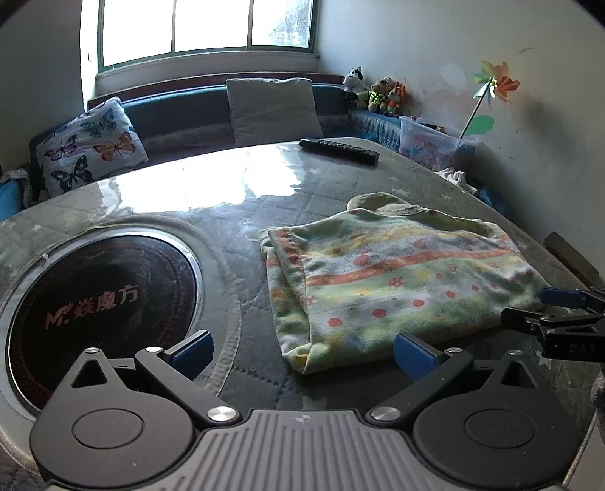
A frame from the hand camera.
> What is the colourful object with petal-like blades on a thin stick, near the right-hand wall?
A toy pinwheel
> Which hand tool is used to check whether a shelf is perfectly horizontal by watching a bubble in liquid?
A spirit level
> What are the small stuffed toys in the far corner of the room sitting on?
The stuffed toys are sitting on the blue sofa.
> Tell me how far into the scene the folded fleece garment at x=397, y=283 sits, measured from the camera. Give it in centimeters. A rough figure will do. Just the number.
23
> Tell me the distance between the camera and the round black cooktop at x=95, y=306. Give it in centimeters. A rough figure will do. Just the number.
21
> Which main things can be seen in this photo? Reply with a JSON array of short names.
["table", "round black cooktop", "folded patterned cloth item", "remote control", "sofa", "butterfly cushion", "plain cushion", "stuffed toys", "plastic box", "pinwheel", "window", "gripper"]
